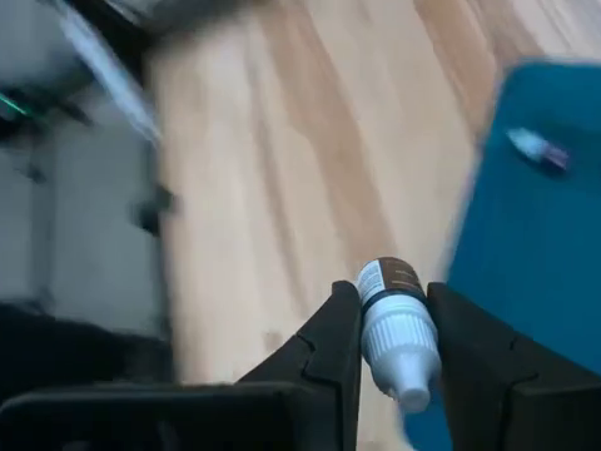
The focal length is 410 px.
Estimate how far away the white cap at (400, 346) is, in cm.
8.6
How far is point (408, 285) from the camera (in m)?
0.100
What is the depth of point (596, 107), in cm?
27.2
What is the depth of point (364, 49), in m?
0.402
